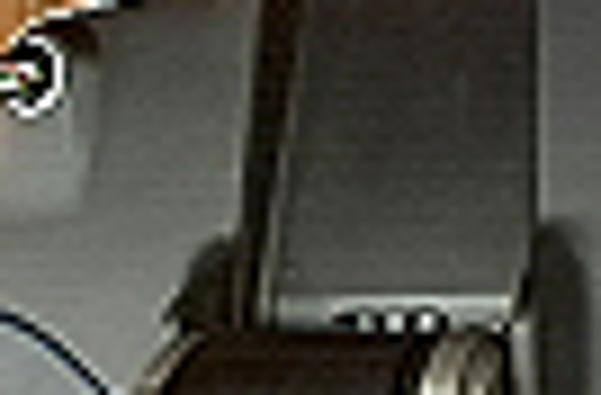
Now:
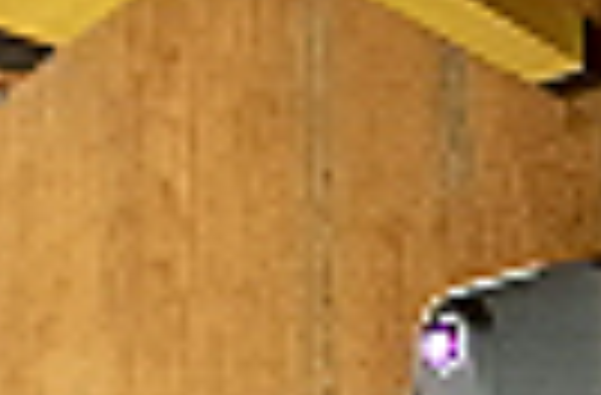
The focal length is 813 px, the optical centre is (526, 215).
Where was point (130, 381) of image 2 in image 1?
out of view
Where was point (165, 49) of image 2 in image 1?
out of view
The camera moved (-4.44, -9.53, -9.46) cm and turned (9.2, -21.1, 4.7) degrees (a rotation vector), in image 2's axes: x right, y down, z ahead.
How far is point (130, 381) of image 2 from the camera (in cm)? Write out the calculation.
Match in image 1: out of view, so can't triangulate
Depth by eye: about 163.1 cm
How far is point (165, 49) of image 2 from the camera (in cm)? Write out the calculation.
Match in image 1: out of view, so can't triangulate
Depth by eye: about 183.9 cm
